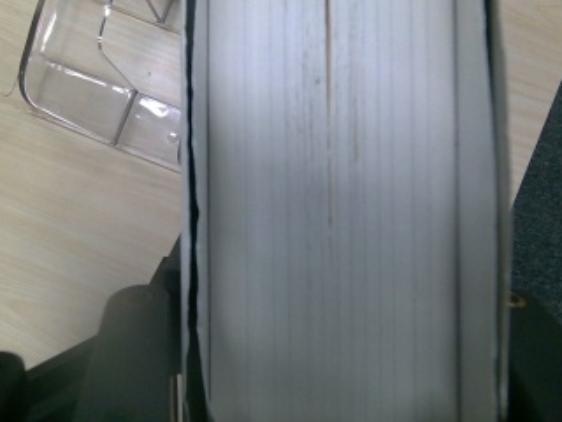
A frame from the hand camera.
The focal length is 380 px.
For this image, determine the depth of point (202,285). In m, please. 0.063 m
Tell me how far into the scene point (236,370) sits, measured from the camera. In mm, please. 63 mm
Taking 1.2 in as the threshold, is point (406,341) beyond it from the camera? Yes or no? yes
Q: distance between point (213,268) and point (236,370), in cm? 1.7 cm
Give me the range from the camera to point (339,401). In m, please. 0.062 m
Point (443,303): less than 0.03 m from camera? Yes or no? no
